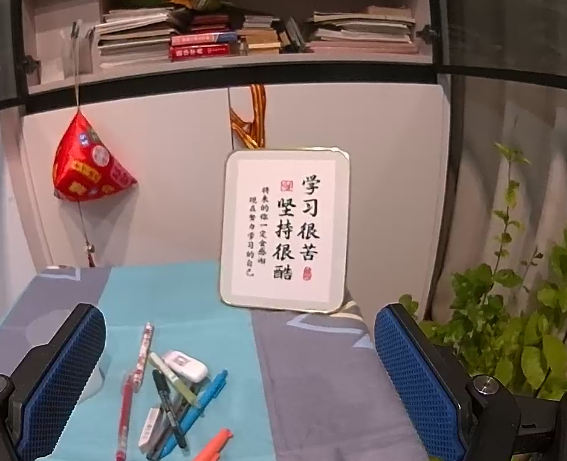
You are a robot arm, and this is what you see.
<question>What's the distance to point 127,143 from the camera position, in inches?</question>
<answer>30.4</answer>
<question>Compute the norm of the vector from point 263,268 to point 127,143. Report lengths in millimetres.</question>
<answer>460</answer>
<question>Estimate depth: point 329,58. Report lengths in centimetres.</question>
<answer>77.6</answer>
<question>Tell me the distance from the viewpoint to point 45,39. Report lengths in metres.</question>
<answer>0.713</answer>
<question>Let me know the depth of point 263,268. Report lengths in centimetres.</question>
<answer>55.8</answer>
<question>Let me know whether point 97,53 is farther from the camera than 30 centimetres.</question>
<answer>Yes</answer>
